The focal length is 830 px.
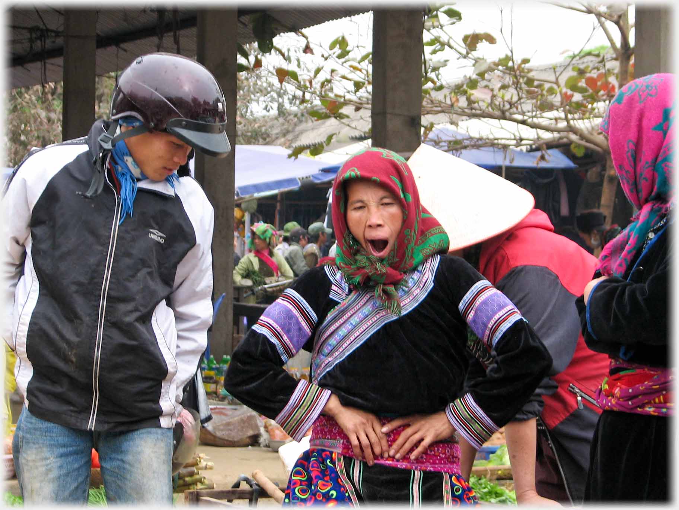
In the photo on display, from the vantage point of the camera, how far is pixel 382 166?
8.35ft

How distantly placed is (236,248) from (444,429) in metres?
18.1

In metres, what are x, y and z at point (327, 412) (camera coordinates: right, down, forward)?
(-0.04, 0.47, 2.49)

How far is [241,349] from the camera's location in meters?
2.55

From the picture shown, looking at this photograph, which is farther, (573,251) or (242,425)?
(242,425)

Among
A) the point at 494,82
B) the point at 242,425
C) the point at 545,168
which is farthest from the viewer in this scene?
the point at 545,168

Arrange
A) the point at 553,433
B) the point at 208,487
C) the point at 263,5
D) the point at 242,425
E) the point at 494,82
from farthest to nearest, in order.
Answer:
the point at 494,82 → the point at 263,5 → the point at 242,425 → the point at 208,487 → the point at 553,433

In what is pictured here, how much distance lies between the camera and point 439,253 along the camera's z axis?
260 centimetres

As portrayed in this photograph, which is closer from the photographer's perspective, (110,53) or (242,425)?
(242,425)

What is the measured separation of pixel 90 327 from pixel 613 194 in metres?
7.55

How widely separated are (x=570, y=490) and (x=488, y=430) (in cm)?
90

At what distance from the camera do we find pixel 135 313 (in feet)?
8.50

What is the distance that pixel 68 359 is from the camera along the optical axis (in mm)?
2555

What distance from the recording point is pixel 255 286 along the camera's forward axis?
11.9 m

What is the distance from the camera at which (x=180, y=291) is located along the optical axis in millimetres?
2818

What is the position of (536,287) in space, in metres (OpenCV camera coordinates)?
(0.73, 0.12, 3.07)

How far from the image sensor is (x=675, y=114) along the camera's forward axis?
2375mm

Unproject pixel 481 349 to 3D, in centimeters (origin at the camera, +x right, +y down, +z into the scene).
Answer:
(44, 30, 259)

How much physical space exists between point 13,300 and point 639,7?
3.78 m

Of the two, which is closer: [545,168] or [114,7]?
[114,7]

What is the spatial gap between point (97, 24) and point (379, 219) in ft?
31.9

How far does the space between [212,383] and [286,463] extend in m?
4.23

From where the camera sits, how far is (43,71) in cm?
1126
